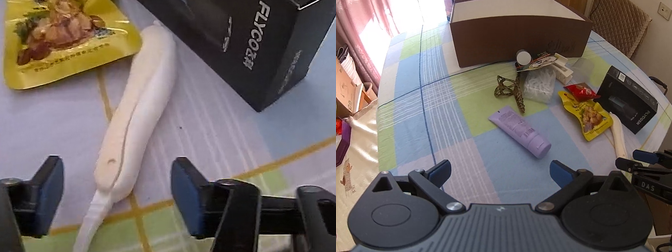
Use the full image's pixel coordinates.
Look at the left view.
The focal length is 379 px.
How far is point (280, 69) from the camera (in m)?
0.172
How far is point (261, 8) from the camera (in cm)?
15.6
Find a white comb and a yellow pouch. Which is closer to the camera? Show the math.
White comb: at (140, 102), depth ≈ 18.9 cm
Yellow pouch: at (62, 29), depth ≈ 22.0 cm
Comparison: 18.9 < 22.0
Closer: white comb
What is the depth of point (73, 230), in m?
0.167
